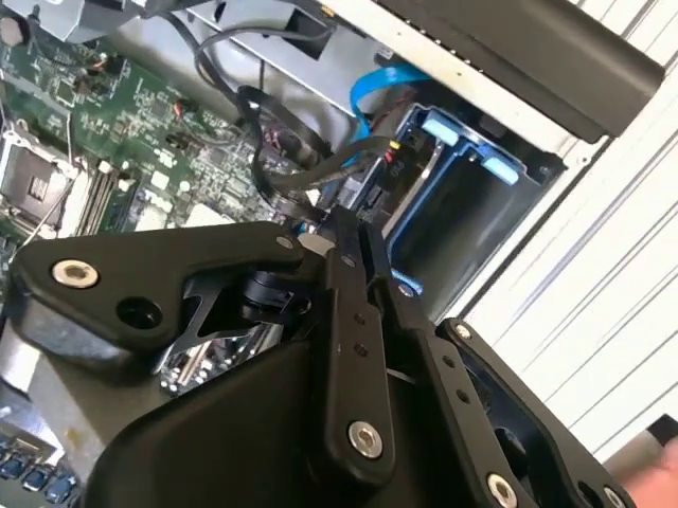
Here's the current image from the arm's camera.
camera range to the spot at <483, 17>: 15 centimeters
more distant: the spot at <635, 439> or the spot at <289, 148>: The spot at <635, 439>
the spot at <63, 133> camera range: 35 centimeters
the spot at <186, 129> z distance from camera: 33 centimeters
